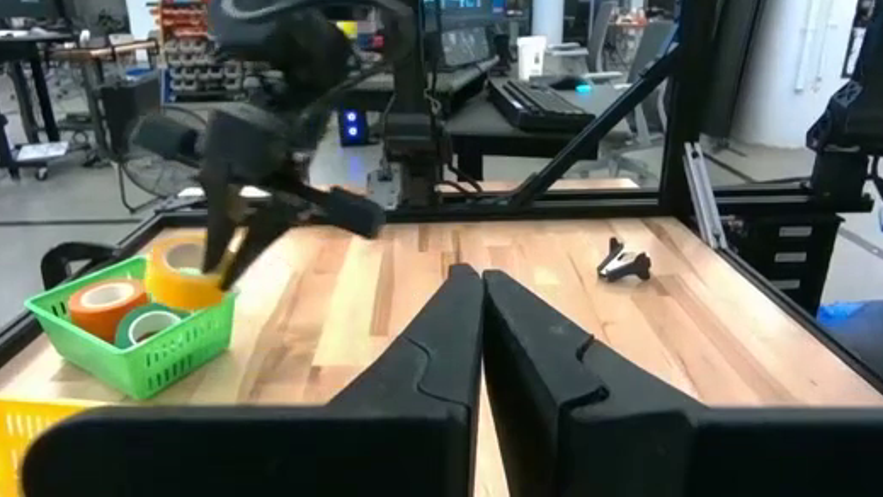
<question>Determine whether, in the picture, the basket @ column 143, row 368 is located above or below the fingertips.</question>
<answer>Below</answer>
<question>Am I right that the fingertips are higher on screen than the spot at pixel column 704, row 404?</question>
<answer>Yes</answer>
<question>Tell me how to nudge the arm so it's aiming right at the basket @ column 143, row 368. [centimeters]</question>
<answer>Left: 23.1 cm and down: 21.3 cm</answer>
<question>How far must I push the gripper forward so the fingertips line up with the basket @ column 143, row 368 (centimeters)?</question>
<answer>About 25.2 cm</answer>
